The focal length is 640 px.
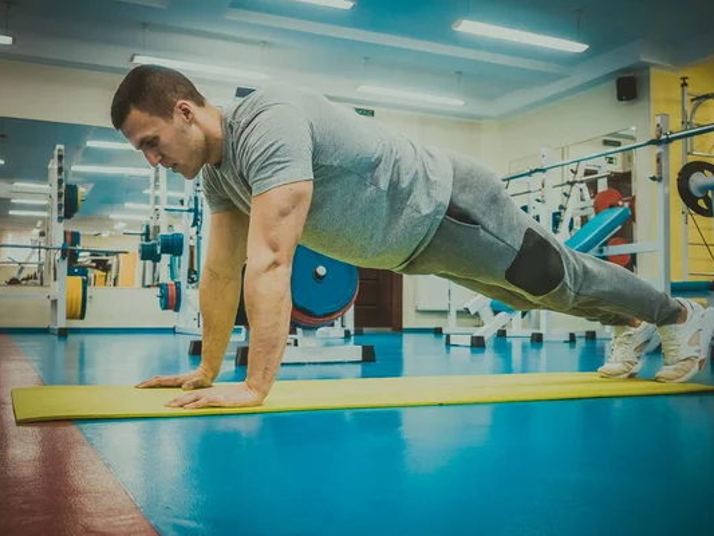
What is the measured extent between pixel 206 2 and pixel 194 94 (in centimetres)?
507

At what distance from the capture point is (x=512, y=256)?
66.2 inches

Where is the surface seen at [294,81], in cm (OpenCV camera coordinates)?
(-76, -225, 773)

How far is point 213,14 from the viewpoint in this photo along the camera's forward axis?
20.4 ft

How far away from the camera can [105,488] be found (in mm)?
855

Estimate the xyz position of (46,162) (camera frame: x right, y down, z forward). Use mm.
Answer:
(-3401, -1151, 7077)

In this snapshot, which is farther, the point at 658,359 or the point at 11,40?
the point at 11,40

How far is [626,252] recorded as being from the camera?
416cm

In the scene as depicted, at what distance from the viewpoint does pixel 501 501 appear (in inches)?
31.7

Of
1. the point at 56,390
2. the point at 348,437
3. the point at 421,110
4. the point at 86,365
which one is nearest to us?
the point at 348,437

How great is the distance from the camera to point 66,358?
10.6 feet

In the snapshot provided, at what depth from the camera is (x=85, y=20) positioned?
642 cm

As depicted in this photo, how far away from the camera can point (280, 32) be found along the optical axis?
6.64 m

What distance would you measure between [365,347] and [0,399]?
6.31ft

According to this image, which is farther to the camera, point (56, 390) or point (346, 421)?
point (56, 390)

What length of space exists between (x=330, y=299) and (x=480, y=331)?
2.23 meters

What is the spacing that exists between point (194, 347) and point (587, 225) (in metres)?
2.77

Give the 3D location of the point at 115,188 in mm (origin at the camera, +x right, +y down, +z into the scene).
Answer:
(-2663, -881, 7127)

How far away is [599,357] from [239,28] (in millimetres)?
4873

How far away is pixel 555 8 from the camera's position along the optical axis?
20.4 ft

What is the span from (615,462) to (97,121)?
702 cm

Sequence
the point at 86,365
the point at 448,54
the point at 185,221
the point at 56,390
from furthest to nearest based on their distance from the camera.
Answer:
the point at 448,54 → the point at 185,221 → the point at 86,365 → the point at 56,390

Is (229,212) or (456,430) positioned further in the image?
(229,212)
